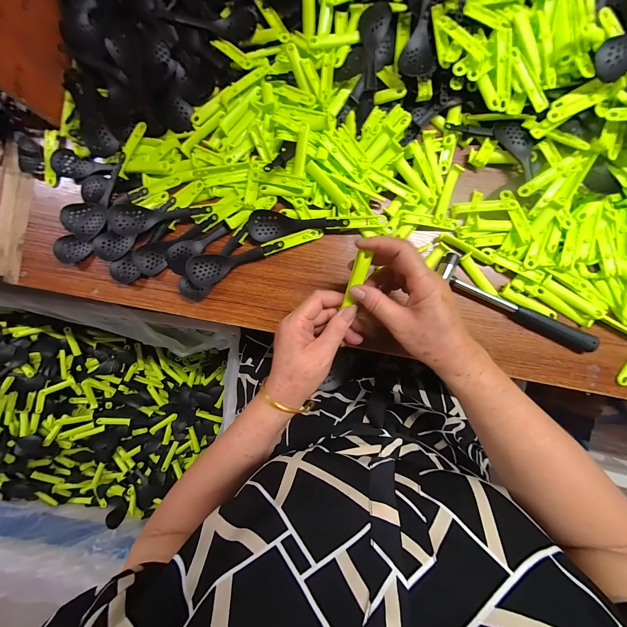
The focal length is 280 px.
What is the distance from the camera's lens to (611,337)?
0.353 m

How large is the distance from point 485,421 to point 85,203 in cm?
57.3

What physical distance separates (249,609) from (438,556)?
0.389 feet

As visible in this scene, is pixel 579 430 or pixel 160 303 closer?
pixel 160 303

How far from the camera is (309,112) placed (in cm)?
36.5

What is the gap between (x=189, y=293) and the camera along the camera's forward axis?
0.383m

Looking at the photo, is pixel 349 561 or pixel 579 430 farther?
pixel 579 430

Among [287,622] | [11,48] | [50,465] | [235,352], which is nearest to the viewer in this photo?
[287,622]

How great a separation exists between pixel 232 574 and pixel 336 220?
1.144 ft

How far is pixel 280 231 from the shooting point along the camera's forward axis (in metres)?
0.383

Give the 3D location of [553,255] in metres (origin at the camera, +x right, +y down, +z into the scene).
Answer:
(0.298, -0.073, 0.351)

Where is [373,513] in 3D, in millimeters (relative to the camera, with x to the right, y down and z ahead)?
(43, 145, 204)

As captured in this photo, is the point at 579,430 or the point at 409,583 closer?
the point at 409,583

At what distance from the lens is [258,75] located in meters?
0.367

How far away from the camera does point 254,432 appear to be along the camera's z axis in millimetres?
300

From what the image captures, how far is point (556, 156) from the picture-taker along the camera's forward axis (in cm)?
33.9

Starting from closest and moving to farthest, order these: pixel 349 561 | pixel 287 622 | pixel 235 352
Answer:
pixel 287 622 → pixel 349 561 → pixel 235 352

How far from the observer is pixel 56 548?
2.191ft

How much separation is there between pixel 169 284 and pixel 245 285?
0.364 ft

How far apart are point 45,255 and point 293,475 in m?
0.459

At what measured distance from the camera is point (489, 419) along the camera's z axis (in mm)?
268

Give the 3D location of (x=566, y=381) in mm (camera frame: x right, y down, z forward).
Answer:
(320, 85, 357)

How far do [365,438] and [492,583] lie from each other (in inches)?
6.97
